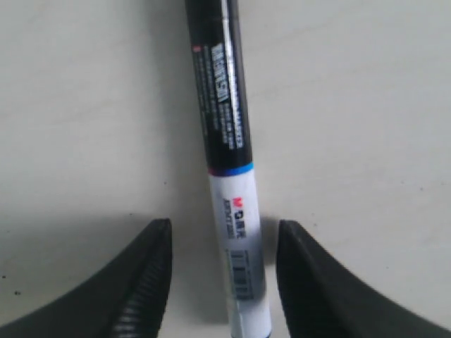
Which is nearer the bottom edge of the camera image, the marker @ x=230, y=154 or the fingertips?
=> The fingertips.
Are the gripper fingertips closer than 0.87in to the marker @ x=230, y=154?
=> No.
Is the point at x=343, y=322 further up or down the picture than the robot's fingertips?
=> Down.
